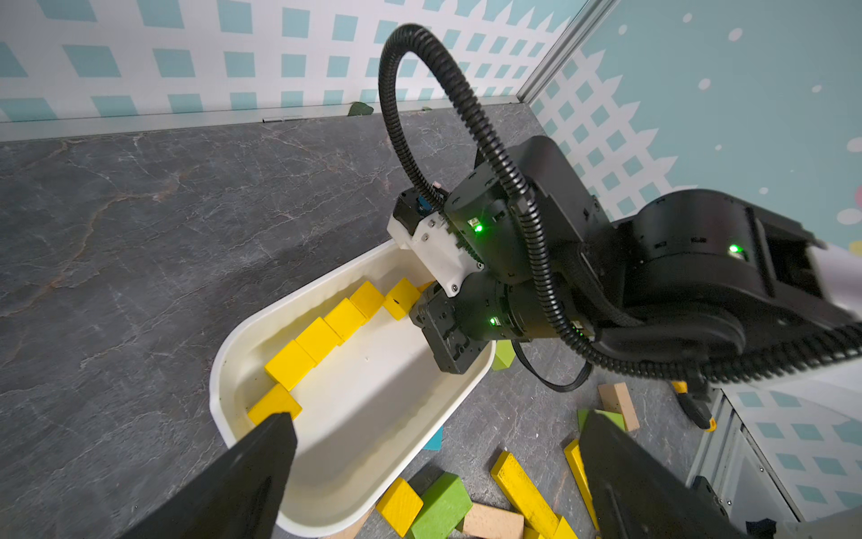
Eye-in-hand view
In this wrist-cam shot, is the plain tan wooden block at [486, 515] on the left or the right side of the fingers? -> I'm going with right.
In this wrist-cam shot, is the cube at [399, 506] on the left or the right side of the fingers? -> I'm going with left.
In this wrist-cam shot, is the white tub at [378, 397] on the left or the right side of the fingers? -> I'm going with left.
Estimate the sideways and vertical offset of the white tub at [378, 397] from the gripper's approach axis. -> The sideways and vertical offset from the gripper's axis to the white tub at [378, 397] is 0.058 m to the left and 0.170 m down.
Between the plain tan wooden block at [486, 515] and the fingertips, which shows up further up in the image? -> The fingertips are further up in the image.
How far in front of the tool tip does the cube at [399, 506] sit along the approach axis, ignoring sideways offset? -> Roughly 0.081 m.
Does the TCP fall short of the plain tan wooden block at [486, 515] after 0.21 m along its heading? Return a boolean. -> False
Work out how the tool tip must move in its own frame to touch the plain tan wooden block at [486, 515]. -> It's 0.052 m to the right, 0.266 m down and 0.101 m forward.
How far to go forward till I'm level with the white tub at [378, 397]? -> 0.156 m.
